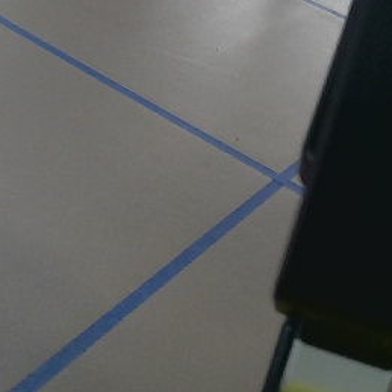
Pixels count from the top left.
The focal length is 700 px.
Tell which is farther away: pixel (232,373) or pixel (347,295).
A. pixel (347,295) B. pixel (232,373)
B
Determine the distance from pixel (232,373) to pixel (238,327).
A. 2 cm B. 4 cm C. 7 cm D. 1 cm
B
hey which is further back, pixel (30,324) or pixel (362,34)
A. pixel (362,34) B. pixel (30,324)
B
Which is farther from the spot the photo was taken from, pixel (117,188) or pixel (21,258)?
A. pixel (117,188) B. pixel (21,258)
A
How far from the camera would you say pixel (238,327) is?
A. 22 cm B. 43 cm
B
